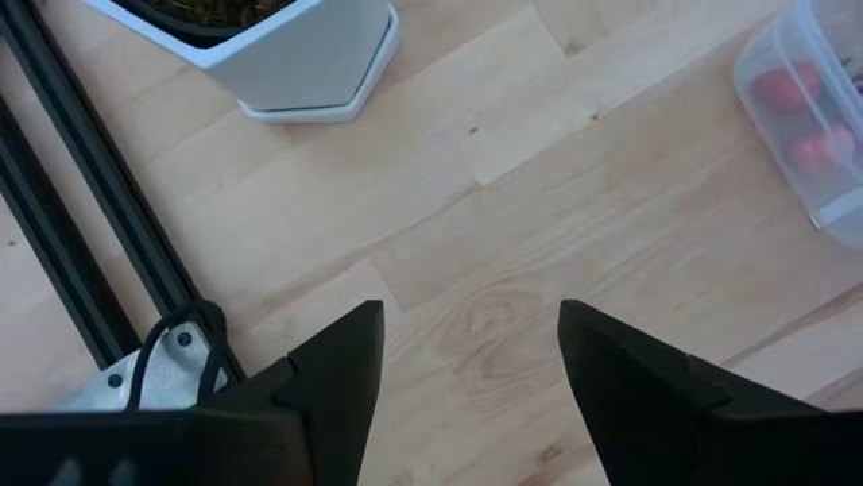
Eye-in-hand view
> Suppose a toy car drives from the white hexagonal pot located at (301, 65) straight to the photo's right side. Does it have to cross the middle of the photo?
yes
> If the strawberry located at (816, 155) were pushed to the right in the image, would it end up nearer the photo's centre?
no
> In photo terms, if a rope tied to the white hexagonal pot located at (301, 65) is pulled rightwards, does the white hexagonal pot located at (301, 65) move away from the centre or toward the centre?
toward the centre
